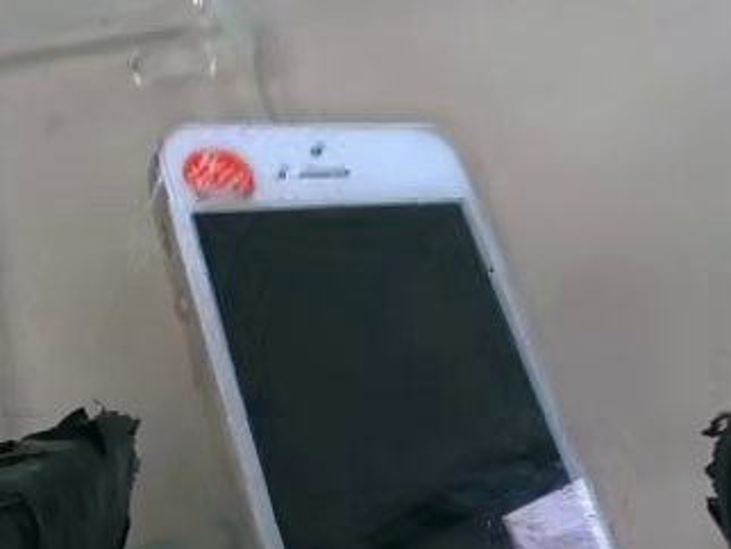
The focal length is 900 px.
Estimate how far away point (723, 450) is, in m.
0.097
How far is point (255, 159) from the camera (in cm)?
14.0
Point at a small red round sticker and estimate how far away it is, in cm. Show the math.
Location: (216, 171)
Edge pixels: (185, 173), (253, 173)
Apparent size = 253 - 185 = 68 px
Physical size ≈ 1.0 cm
Distance from the camera = focal length × physical size / apparent size = 900 × 1.0 / 68 = 13.2 cm
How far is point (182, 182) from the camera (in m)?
0.133
